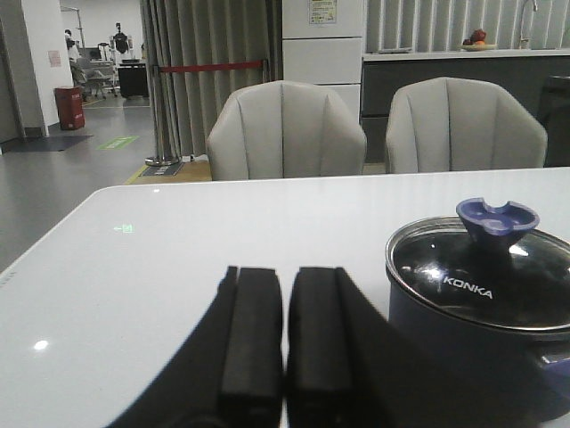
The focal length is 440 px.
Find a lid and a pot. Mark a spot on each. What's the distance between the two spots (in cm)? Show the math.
Lid: at (515, 285), depth ≈ 32.4 cm
Pot: at (479, 296), depth ≈ 31.9 cm
Offset across the image ≈ 2.9 cm
Depth offset = 32.4 - 31.9 = 0.5 cm
Distance = sqrt(offset across the image^2 + depth offset^2) = sqrt(2.9^2 + 0.5^2) = 2.9 cm
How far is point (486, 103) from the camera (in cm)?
135.5
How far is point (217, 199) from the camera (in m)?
0.82
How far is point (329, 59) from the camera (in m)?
3.09
